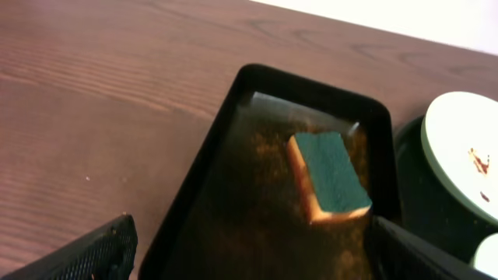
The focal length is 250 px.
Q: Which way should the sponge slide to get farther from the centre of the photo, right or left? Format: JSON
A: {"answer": "right"}
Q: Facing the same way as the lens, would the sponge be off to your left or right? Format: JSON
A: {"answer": "right"}
